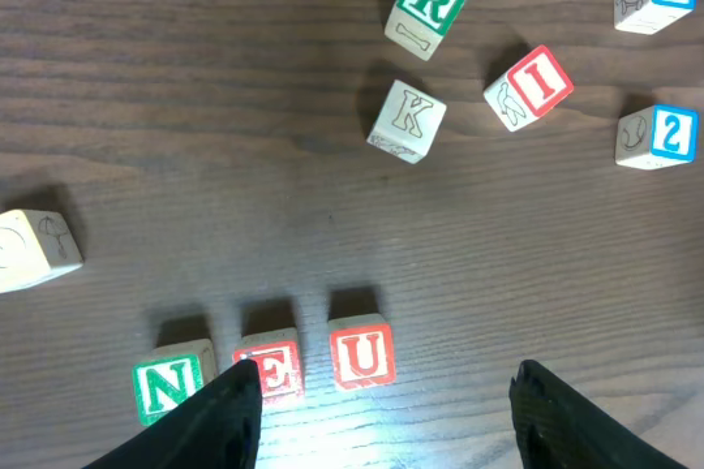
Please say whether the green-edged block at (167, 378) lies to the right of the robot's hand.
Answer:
no
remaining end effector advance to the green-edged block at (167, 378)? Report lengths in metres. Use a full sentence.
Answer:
The forward offset of the green-edged block at (167, 378) from the gripper's fingertips along the gripper's pointing direction is 0.074 m.
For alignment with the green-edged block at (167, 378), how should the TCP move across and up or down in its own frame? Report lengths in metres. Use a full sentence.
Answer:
In the tool frame, pointing the fingers straight at the green-edged block at (167, 378) calls for a shift of 0.099 m left and 0.073 m down.
